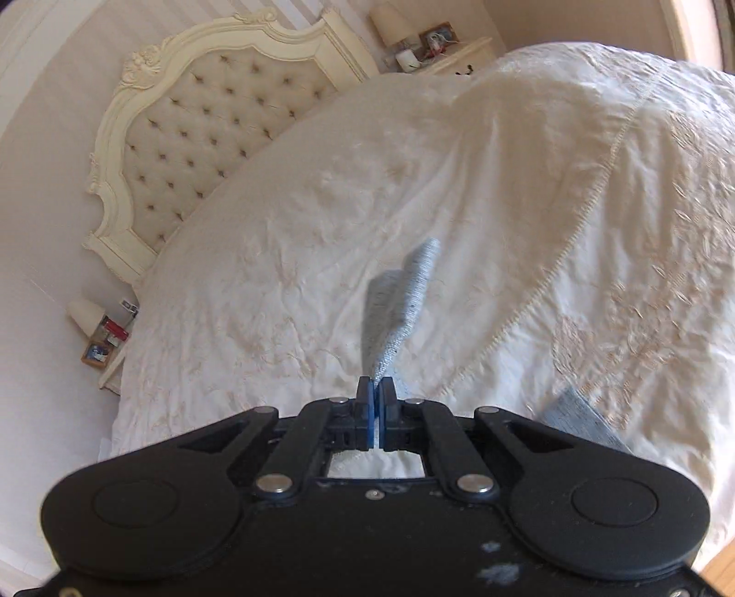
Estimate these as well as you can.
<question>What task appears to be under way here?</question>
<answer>Picking up or moving a grey cloth on a bed.</answer>
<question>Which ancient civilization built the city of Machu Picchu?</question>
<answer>Machu Picchu was built by the Inca civilization in the 15th century.</answer>
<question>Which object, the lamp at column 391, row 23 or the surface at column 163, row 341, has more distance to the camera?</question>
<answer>The lamp at column 391, row 23, by depth.</answer>
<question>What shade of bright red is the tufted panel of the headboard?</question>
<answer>It's not red; it's beige.</answer>
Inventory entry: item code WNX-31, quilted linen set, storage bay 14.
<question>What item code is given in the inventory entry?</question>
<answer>The item code is WNX-31.</answer>
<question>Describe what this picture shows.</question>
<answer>A black gripper holds a piece of grey cloth above a bed with a cream embroidered bedspread and a tufted headboard, with lamps on the nightstands to either side.</answer>
